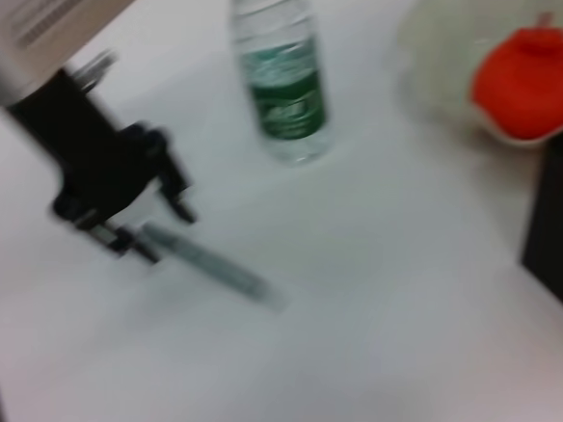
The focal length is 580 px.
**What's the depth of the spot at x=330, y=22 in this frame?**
23.2 inches.

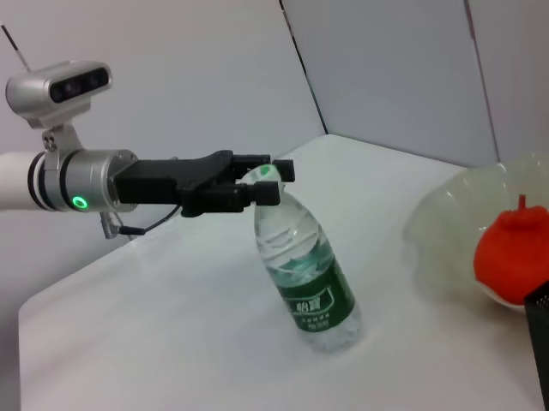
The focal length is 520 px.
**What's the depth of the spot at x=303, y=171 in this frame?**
33.6 inches.

